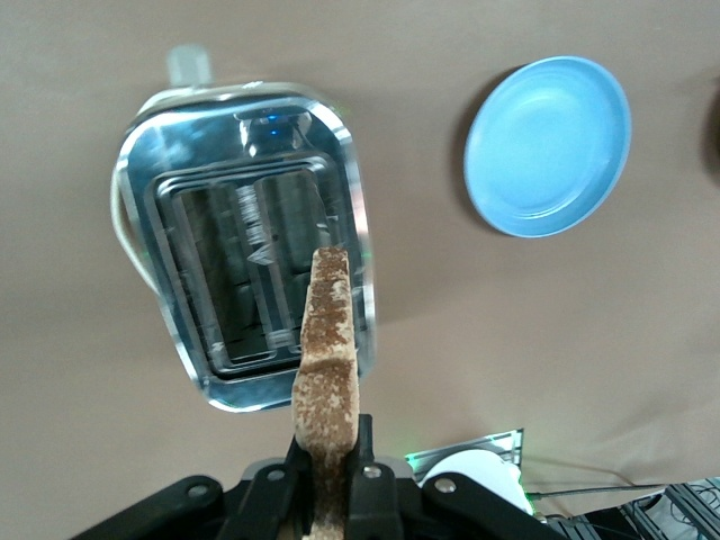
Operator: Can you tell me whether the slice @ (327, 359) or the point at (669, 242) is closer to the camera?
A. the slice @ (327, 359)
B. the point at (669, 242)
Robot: A
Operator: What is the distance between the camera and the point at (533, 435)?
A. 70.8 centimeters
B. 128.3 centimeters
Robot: A
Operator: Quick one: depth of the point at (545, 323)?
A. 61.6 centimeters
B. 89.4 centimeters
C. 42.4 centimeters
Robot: A
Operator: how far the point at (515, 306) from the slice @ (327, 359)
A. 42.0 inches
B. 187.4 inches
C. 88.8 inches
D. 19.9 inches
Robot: D
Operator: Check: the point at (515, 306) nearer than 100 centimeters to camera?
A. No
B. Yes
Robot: B
